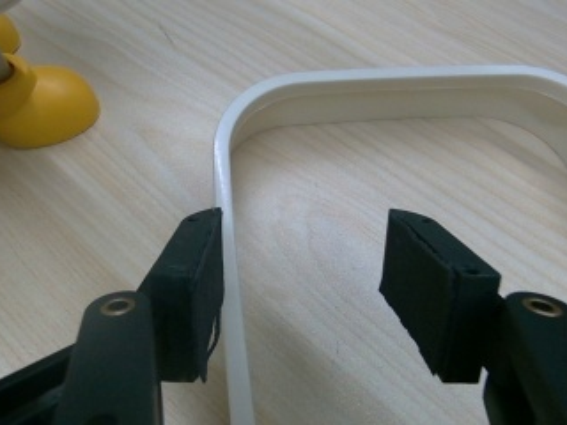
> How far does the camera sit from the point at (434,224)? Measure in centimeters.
9.3 cm.
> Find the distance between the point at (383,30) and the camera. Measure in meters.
0.228 m.
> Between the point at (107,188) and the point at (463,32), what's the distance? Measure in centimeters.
22.1 cm.
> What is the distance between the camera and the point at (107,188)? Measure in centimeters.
16.0 cm.
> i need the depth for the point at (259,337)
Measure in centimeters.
13.8 cm.
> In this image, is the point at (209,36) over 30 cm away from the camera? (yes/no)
No.
